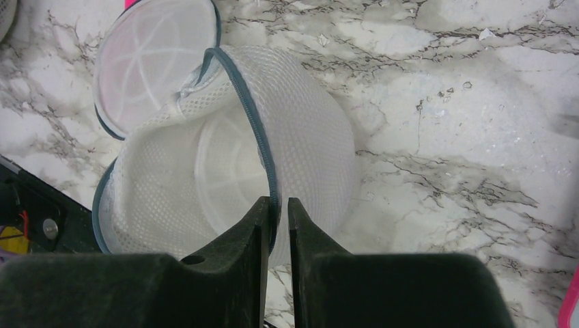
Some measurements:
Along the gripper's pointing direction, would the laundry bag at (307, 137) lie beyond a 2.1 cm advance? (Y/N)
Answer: Y
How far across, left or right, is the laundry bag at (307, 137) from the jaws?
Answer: 1.6 cm to the right
